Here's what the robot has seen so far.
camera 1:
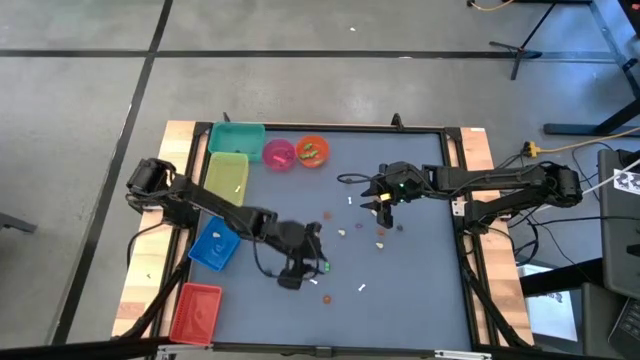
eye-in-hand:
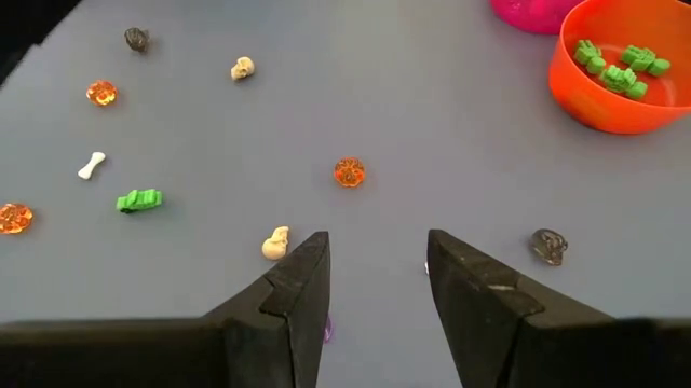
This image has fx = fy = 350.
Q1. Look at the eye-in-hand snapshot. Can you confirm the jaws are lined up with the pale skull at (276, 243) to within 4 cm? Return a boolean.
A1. false

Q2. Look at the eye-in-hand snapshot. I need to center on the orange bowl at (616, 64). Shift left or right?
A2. right

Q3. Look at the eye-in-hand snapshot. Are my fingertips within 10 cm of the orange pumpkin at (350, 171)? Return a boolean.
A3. false

